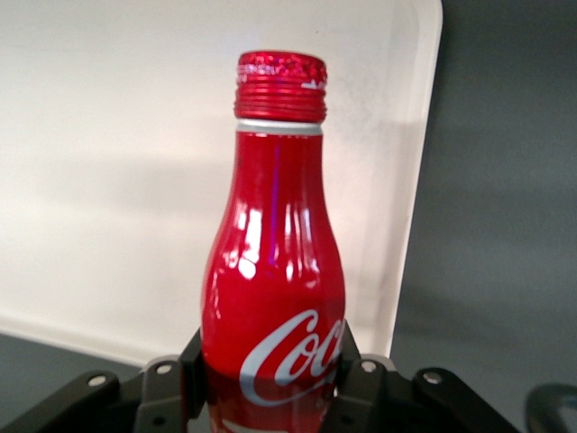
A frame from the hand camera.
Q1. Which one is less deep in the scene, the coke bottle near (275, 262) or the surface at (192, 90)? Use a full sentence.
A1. Of the coke bottle near (275, 262) and the surface at (192, 90), the shallower in depth is the coke bottle near (275, 262).

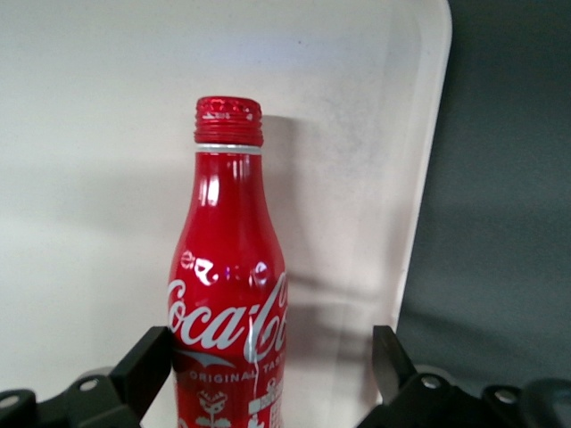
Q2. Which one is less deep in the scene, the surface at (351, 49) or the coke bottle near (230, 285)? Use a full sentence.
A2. Of the surface at (351, 49) and the coke bottle near (230, 285), the shallower in depth is the coke bottle near (230, 285).

